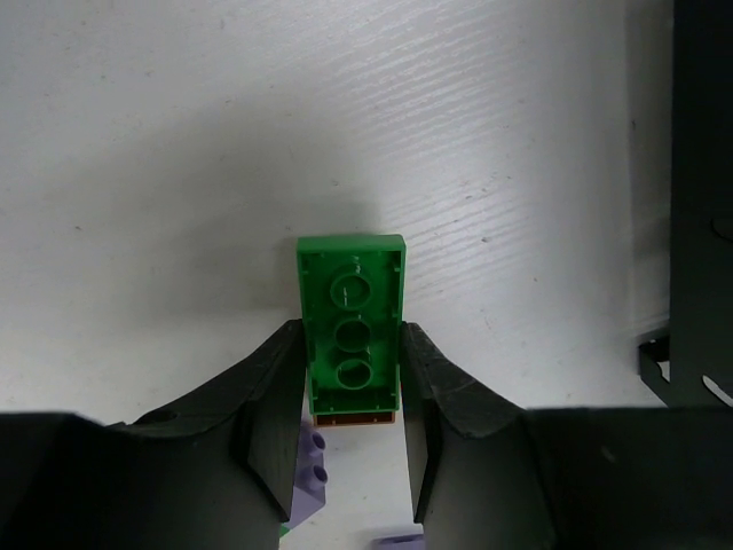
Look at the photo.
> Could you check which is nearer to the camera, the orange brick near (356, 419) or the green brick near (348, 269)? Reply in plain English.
For the orange brick near (356, 419) versus the green brick near (348, 269), closer to the camera is the green brick.
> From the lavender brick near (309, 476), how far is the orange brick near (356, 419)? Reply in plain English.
The lavender brick near (309, 476) and the orange brick near (356, 419) are 2.9 cm apart.
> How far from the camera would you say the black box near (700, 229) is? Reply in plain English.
The camera is separated from the black box near (700, 229) by 13.5 cm.
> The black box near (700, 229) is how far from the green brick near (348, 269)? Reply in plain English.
Taking depth into account, the green brick near (348, 269) and the black box near (700, 229) are 10.8 cm apart.
